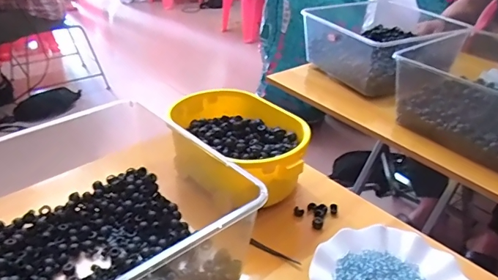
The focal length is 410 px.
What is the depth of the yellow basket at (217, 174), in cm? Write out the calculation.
Edges: (173, 138), (311, 138)
Physical size ≈ 22.1 cm
Size in the image = 311 − 173 = 138 px
Distance = focal length × physical size / size in the image = 410 × 22.1 / 138 = 65.7 cm
